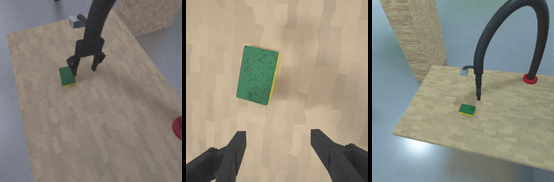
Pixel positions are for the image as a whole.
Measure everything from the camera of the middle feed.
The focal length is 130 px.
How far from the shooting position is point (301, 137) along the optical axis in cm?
24.1

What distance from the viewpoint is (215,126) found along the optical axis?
27.2 cm

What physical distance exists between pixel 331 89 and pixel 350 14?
11.3 centimetres

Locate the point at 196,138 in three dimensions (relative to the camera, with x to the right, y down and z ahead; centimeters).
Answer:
(-17.9, 10.4, 28.6)

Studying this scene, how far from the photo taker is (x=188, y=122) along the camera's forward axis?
0.931 ft

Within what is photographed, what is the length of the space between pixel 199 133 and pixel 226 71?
0.505 ft

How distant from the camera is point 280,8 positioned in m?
0.215

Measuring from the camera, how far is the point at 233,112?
259 millimetres

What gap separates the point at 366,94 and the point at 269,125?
168 millimetres

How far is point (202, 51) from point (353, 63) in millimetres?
267

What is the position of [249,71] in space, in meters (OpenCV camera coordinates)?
(-0.045, -0.031, 0.212)

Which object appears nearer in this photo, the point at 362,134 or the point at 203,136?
the point at 362,134

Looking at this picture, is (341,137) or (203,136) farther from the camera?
(203,136)

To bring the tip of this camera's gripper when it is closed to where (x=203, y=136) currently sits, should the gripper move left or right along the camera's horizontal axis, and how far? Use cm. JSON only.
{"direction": "left", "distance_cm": 16.2}

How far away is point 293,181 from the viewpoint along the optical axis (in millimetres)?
258

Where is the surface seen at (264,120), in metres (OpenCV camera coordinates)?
(-0.024, 0.055, 0.250)

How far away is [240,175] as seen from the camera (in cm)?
27.9

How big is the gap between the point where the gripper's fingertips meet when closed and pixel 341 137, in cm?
13.7

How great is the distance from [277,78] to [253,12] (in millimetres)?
118

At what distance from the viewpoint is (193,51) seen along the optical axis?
0.838 feet

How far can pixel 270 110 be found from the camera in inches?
9.62

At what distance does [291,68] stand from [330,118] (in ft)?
0.350

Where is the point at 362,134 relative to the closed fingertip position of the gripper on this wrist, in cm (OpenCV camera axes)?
(13.6, 1.8, 7.5)
